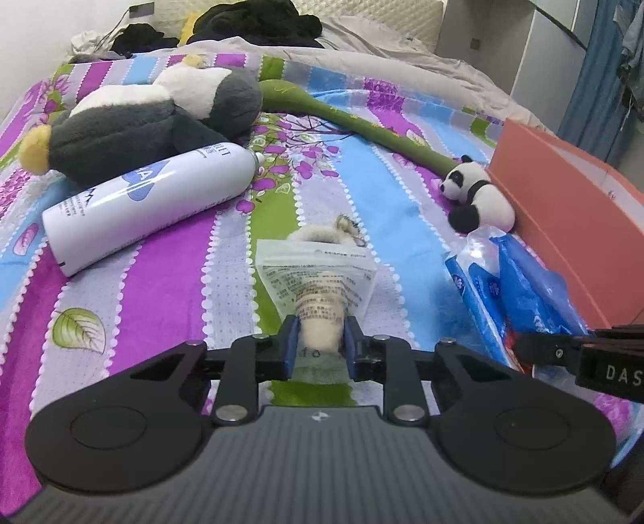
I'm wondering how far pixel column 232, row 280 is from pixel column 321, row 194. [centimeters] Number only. 14.4
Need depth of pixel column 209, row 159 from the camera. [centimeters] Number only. 25.3
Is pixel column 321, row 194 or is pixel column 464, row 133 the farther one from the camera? pixel column 464, row 133
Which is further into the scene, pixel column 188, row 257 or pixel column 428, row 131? pixel column 428, row 131
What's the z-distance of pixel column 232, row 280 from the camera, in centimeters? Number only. 20.7
